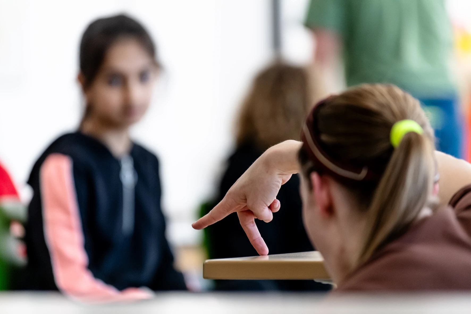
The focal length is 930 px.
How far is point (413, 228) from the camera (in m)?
1.34
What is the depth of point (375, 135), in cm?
136.7
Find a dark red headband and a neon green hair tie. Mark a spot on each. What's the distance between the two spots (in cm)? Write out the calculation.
Dark red headband: at (325, 158), depth ~ 140.4 cm
Neon green hair tie: at (403, 130), depth ~ 135.3 cm
Difference in the image plane ~ 11.5 cm
Depth difference = 140.4 - 135.3 = 5.1 cm
Total distance = sqrt(difference in the image plane**2 + depth difference**2) = sqrt(11.5**2 + 5.1**2) = 12.6 cm
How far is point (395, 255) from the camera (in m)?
1.29
